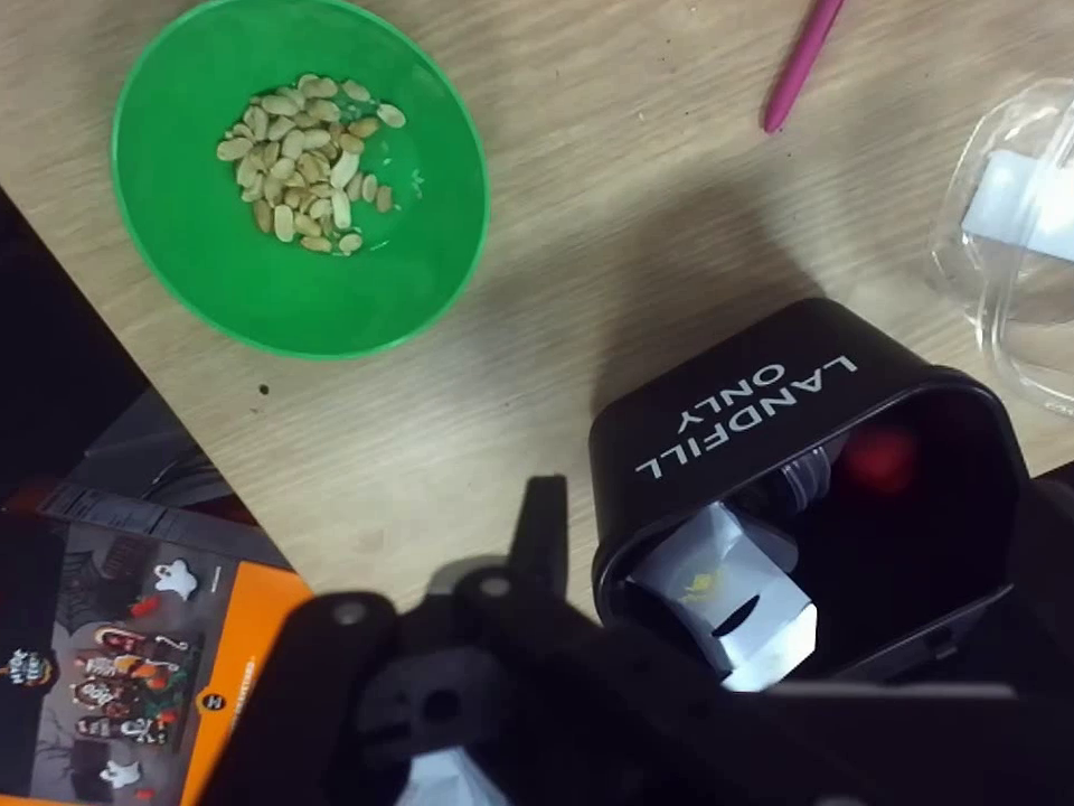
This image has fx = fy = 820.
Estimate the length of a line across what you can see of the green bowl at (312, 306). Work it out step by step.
True size ≈ 15.1 cm
Opposite edges: (114, 179), (487, 179)
Size in pixels = 487 − 114 = 373 px
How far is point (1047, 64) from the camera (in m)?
0.438
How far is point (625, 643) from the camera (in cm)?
9.5
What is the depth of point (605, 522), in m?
0.364
